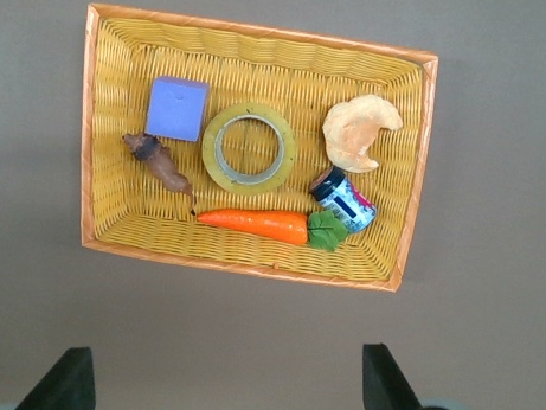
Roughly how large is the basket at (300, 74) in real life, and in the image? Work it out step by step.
True size ≈ 39.6 cm
Edges: (84, 126), (423, 174)
Apparent size = √((423 − 84)² + (174 − 126)²) = 342 px
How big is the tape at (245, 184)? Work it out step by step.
True size ≈ 11.0 cm
Edges: (203, 148), (295, 148)
Apparent size = 295 − 203 = 92 px
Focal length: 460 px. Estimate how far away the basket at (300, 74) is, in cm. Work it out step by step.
Distance = focal length × true size / apparent size = 460 × 39.6 / 342 = 53.3 cm
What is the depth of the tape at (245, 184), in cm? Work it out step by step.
Distance = focal length × true size / apparent size = 460 × 11.0 / 92 = 55.0 cm
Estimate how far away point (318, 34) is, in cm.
50.1
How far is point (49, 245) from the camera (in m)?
0.613
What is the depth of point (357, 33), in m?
0.567
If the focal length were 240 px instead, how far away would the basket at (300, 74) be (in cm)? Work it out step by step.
Distance = focal length × true size / apparent size = 240 × 39.6 / 342 = 27.8 cm
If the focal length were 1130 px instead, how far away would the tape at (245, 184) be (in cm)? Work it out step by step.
Distance = focal length × true size / apparent size = 1130 × 11.0 / 92 = 135.1 cm
